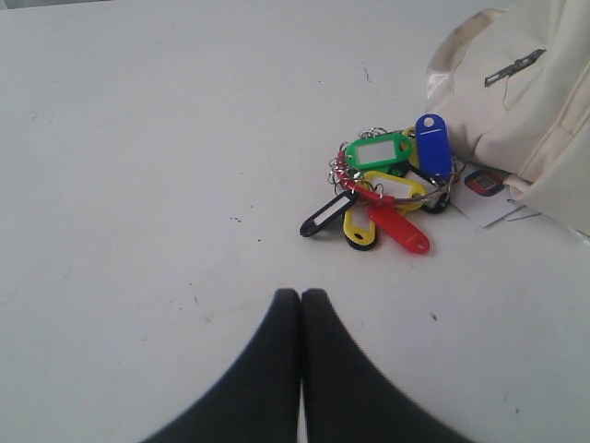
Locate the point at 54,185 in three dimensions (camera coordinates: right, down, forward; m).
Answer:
(-0.192, -0.012, 0.368)

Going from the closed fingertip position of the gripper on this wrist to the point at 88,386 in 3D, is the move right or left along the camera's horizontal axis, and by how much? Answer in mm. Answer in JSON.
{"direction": "left", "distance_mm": 111}

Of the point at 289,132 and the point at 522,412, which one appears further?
the point at 289,132

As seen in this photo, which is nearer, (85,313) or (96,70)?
(85,313)

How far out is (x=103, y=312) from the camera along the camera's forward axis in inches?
10.93

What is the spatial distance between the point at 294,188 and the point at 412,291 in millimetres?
120

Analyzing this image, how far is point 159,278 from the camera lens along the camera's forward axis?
0.966 ft

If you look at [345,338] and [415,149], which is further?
[415,149]

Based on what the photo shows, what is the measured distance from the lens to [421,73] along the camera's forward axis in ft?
1.498

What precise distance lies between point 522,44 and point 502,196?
4.20 inches

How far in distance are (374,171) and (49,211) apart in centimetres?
24.5

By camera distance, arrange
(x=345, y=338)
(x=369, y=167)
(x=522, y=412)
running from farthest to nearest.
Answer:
(x=369, y=167) > (x=522, y=412) > (x=345, y=338)

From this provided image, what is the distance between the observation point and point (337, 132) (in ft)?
1.303

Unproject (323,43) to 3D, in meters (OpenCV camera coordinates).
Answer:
(0.033, -0.178, 0.515)

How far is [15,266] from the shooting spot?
309 millimetres

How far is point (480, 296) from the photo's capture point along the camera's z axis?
27.2 cm

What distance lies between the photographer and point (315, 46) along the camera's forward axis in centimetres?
51.1

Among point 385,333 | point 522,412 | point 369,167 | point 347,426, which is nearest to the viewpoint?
point 347,426

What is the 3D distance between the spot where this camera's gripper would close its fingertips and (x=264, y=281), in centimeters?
17.1

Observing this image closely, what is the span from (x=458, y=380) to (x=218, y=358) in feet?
0.418

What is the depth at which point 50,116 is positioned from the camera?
443 millimetres

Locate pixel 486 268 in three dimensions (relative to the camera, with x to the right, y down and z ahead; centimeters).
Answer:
(12.1, 4.2, 28.7)

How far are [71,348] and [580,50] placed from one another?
0.320 metres

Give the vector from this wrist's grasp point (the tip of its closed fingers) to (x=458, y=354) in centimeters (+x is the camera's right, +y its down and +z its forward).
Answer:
(8.7, 5.1, 12.7)

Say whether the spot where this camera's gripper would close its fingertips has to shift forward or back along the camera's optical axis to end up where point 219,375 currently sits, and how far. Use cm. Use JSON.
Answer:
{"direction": "forward", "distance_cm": 12.5}

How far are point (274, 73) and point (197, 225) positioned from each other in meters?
0.218

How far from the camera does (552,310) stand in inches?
10.35
